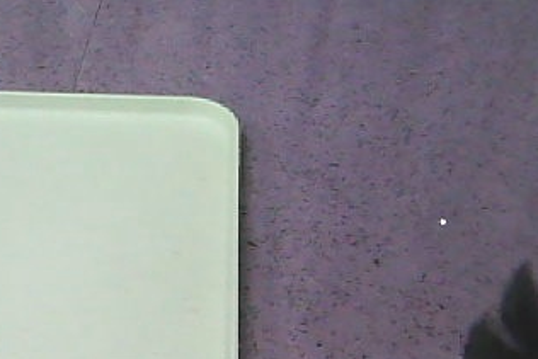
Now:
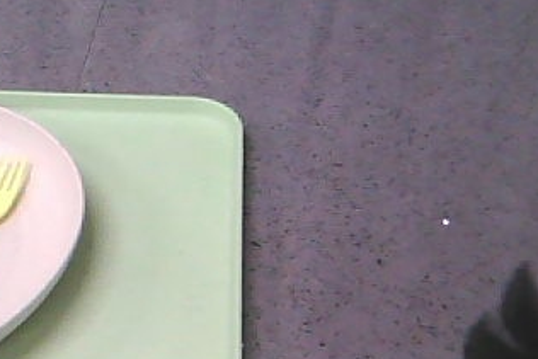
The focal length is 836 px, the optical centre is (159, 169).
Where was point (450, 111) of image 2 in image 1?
[447, 111]
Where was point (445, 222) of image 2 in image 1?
[442, 221]
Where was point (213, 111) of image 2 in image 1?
[210, 111]
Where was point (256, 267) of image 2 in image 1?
[253, 267]
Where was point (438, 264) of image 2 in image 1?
[435, 264]
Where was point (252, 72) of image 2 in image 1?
[249, 72]
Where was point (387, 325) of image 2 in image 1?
[384, 325]
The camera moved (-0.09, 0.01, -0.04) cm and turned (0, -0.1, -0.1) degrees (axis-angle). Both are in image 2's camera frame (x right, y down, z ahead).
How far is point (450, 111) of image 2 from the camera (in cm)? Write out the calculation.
In image 1: (447, 111)
Lens distortion: small
Without the rotation = (447, 111) rotated by (0, 0.1, 0.1) degrees = (449, 111)
Shift in x = 449 - 450 = -1 px, too small to triangulate
Estimated depth: about 54.5 cm
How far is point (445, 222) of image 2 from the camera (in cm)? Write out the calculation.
In image 1: (442, 221)
Lens distortion: small
Without the rotation = (442, 221) rotated by (0, 0.1, 0.1) degrees = (444, 222)
Shift in x = 444 - 445 = -1 px, too small to triangulate
Estimated depth: about 46.0 cm
